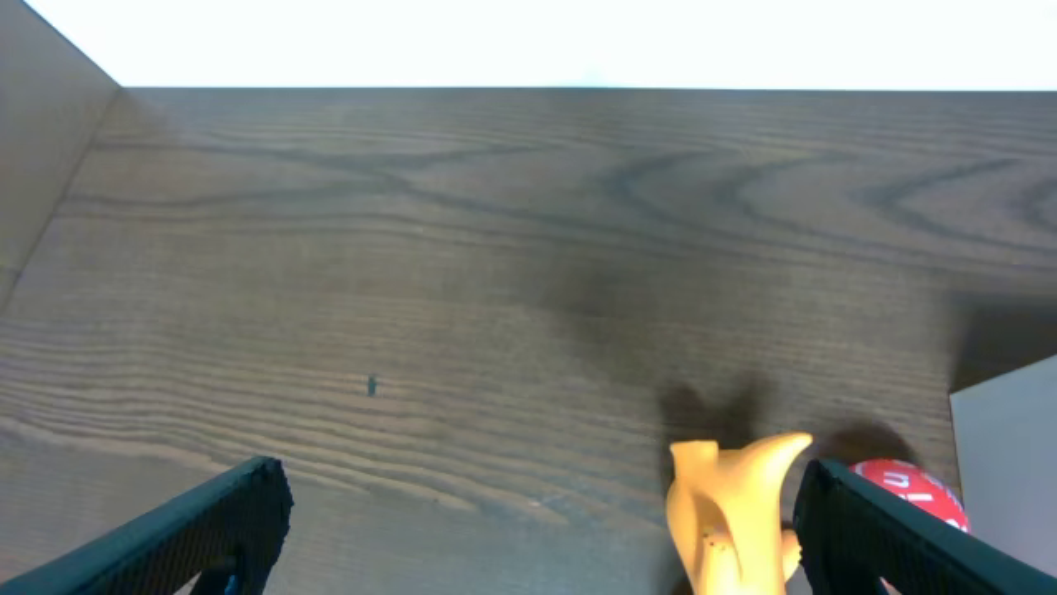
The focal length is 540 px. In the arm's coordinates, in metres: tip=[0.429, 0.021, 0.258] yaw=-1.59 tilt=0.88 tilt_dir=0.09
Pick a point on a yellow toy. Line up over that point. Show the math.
Yellow toy: at (739, 554)
Spot straight below the gripper: (581, 523)
Offset right in the picture ~ 0.077 m
Offset up in the picture ~ -0.016 m
Picture right, in the arm's axes = (cos(yaw), sin(yaw)) = (cos(-1.59), sin(-1.59)) = (-0.019, -1.000)
Picture up, in the arm's axes = (-sin(yaw), cos(yaw)) = (1.000, -0.019)
Move = offset right * picture right + offset up * picture up = 0.077 * (-0.019, -1.000) + (-0.016) * (1.000, -0.019) = (-0.017, -0.077) m
Goal = tip + move = (0.429, 0.021) + (-0.017, -0.077) = (0.412, -0.056) m
Length of the move = sqrt((-0.017)**2 + (-0.077)**2) = 0.079 m
Lined up to begin with (within 0.02 m)? 0.079 >= 0.02, so no
